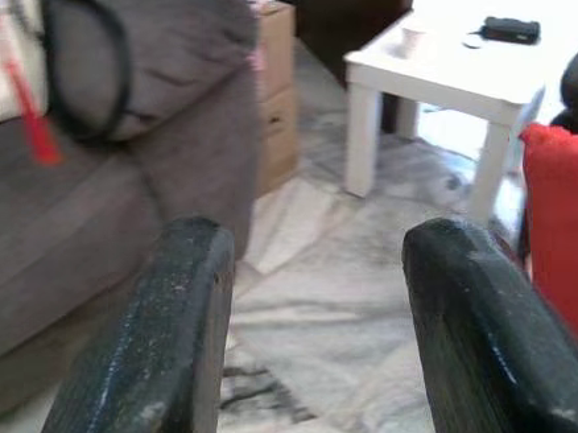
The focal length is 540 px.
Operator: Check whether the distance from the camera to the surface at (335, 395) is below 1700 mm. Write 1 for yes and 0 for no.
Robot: 1
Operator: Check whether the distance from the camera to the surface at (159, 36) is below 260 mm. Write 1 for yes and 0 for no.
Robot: 0
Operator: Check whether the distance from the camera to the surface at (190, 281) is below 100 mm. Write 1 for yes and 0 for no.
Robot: 1
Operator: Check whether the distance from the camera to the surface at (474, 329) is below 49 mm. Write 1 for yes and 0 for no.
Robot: 0
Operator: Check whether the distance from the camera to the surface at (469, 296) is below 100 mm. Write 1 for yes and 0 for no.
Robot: 1
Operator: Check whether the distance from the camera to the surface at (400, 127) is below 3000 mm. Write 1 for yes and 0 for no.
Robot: 1
